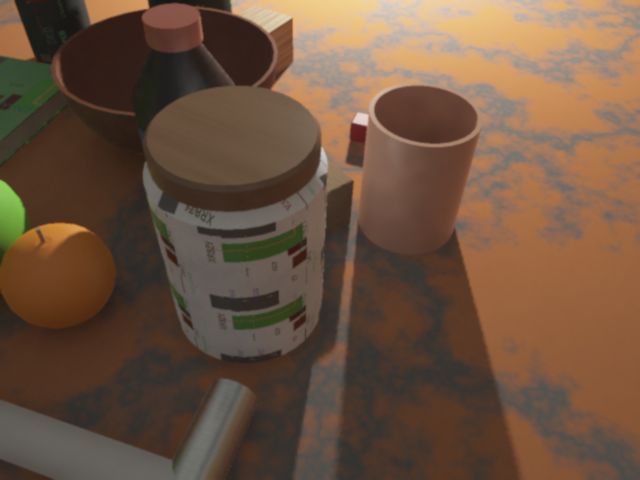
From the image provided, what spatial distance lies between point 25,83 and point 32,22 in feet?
0.184

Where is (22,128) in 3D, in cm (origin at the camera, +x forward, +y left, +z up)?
(45.6, 24.1, 9.0)

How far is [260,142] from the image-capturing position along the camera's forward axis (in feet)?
0.822

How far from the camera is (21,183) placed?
427 millimetres

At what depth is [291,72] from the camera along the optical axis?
0.551 meters

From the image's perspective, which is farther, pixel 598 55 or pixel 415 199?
pixel 598 55

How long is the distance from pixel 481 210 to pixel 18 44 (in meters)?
0.491

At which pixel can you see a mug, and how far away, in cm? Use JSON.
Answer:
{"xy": [416, 173], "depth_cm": 33.6}

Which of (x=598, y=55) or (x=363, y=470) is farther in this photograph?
(x=598, y=55)

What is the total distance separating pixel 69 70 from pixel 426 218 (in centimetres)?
30.0

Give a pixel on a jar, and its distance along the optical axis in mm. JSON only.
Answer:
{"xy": [240, 218], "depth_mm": 241}

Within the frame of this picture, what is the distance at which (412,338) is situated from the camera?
33.8 cm

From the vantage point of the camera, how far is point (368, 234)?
1.291ft

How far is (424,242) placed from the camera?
14.91 inches

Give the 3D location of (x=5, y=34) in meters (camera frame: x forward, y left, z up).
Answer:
(0.590, 0.330, 0.216)

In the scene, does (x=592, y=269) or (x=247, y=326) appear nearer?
(x=247, y=326)

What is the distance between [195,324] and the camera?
30.4 cm

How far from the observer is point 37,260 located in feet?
0.988

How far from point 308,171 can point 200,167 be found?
0.152ft
